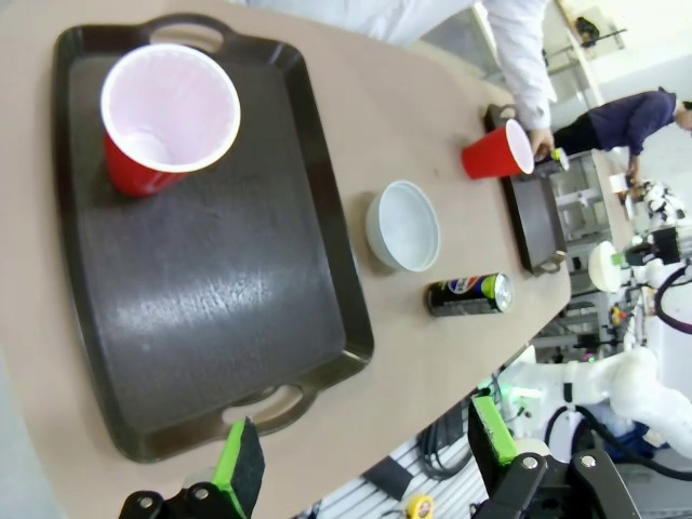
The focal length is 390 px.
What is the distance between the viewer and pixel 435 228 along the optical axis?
0.519 meters

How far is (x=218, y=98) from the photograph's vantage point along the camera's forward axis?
26.1 cm

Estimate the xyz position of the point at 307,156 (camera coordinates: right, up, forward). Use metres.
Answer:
(-0.035, 0.129, 0.439)

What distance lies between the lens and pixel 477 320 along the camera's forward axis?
0.621 m

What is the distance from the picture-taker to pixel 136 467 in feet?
0.915

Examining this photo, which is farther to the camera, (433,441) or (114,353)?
(433,441)

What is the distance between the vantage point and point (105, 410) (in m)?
0.264

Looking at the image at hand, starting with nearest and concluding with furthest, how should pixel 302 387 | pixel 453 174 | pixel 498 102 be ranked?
pixel 302 387 → pixel 453 174 → pixel 498 102

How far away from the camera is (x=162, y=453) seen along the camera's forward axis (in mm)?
290

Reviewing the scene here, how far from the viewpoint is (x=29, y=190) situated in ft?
0.809

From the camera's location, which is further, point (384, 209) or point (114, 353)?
point (384, 209)

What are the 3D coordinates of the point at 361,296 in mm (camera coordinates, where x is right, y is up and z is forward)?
(27, -32, 438)

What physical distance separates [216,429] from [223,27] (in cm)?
42.5

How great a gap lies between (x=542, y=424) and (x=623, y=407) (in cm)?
25.0

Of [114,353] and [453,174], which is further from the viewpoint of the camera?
[453,174]

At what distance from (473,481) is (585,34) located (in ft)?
13.496

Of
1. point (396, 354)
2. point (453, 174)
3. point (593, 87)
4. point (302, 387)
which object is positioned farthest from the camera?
point (593, 87)

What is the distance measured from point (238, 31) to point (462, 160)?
43.6 cm

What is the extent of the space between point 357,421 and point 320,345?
0.108 meters

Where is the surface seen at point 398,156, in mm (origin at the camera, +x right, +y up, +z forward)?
(88, 162, 548)

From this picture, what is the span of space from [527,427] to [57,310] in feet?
3.549

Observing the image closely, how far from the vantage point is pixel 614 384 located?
73.5 centimetres

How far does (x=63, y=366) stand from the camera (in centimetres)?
25.2
